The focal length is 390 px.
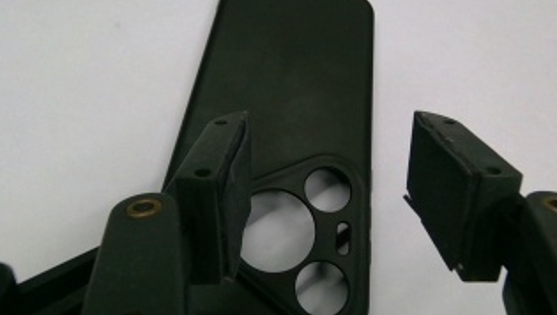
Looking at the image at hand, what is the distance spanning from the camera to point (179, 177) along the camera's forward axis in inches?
3.03

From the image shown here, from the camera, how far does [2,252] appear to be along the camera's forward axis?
137mm

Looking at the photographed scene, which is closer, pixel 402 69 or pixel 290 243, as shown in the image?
pixel 290 243

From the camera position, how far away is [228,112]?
156mm

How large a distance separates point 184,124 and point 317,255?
72mm

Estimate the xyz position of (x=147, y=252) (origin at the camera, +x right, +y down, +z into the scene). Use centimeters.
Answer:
(-2.1, 1.5, 6.3)

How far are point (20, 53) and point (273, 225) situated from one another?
0.432ft

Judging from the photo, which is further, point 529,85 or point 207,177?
point 529,85

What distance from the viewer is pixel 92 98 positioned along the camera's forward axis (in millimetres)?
165

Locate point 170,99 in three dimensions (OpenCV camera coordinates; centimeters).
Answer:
(-4.6, -2.5, 16.8)

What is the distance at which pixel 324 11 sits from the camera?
18.7 centimetres

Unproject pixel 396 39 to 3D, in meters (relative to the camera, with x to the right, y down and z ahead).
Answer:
(0.063, -0.063, 0.198)

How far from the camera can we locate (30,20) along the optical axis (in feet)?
0.589

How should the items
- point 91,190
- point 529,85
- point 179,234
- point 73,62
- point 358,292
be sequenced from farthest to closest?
point 529,85 > point 73,62 > point 91,190 > point 358,292 > point 179,234

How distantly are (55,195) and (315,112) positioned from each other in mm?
103

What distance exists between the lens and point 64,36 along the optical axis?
178mm

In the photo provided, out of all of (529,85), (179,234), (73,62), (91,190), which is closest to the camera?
(179,234)

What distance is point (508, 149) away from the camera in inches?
6.85

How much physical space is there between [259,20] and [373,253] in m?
0.116

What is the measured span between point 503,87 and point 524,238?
5.93 inches

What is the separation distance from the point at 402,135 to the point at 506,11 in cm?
12.0

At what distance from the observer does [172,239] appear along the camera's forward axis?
0.066m

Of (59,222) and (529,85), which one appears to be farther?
(529,85)
